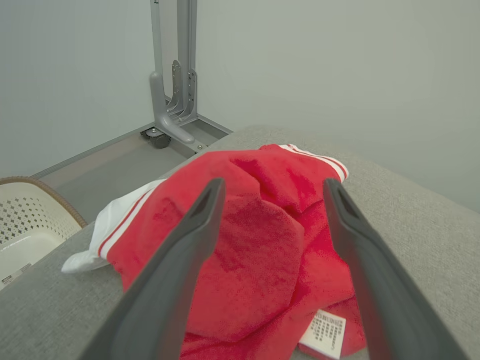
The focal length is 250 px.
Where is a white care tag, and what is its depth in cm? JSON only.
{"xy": [321, 337], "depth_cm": 15.3}
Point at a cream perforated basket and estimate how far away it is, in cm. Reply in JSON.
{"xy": [21, 199], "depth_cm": 50.1}
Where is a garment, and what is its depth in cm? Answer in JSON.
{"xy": [275, 272], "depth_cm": 14.8}
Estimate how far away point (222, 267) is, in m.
0.149
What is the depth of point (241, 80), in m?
0.655
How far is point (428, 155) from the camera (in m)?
0.551
